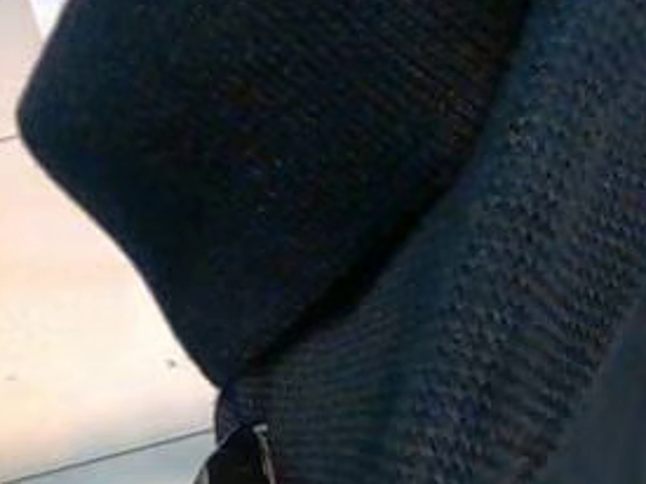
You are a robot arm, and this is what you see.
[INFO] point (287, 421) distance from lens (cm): 9.2
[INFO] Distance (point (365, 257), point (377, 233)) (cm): 0.3
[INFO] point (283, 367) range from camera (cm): 9.9
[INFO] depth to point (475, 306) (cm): 6.6
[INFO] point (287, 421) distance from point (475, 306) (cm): 3.2
